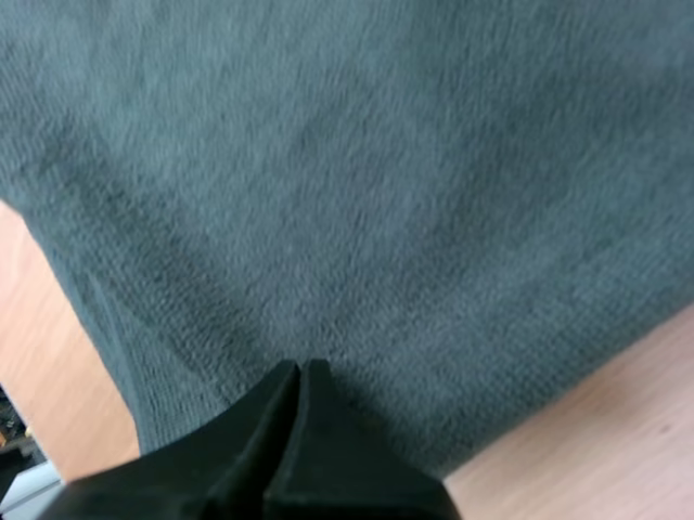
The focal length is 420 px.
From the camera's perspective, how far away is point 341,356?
115 millimetres

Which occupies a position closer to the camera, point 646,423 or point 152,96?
point 646,423

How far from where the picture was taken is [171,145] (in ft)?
0.425

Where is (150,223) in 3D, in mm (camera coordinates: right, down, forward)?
(-63, -12, 133)

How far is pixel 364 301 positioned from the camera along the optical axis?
0.372ft

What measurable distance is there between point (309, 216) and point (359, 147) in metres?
0.023

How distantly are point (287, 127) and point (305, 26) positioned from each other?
2.6 centimetres

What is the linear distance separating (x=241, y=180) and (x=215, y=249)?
0.074 ft

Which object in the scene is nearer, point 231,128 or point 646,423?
point 646,423

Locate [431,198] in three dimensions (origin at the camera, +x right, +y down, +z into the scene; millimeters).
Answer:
(20, -16, 105)

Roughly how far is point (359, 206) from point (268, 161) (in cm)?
3.0

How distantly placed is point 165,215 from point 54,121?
5.2cm

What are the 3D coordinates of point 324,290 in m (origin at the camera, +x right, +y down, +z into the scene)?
(-0.007, 0.008, 0.116)

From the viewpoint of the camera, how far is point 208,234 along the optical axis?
12.7 centimetres

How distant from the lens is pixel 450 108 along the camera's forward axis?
102 mm

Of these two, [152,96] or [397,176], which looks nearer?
[397,176]

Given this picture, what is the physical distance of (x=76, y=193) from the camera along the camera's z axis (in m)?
0.138

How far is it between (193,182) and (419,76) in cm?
7.2

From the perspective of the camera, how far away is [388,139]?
108 millimetres

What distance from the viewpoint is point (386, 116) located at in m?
0.108

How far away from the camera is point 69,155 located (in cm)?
13.9
